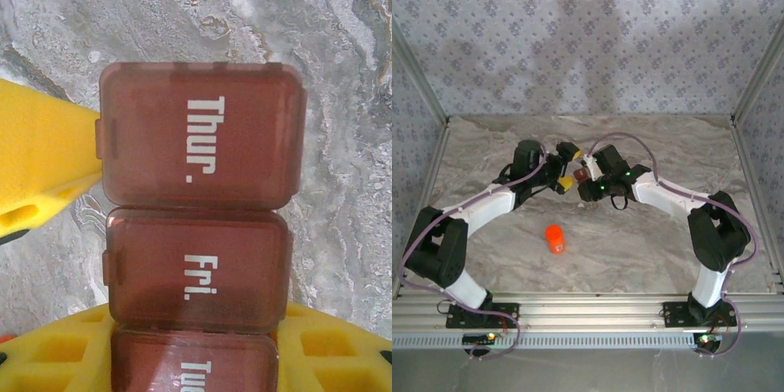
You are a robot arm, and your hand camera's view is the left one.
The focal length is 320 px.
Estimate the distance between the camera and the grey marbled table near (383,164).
approx. 18.0 centimetres

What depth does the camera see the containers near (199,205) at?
approx. 6.5 centimetres

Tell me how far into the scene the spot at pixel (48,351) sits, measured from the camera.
approx. 6.9 centimetres

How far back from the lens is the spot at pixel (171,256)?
approx. 6.6 centimetres

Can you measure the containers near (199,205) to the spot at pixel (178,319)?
approx. 2.6 centimetres

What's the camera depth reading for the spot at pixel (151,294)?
approx. 6.9 centimetres

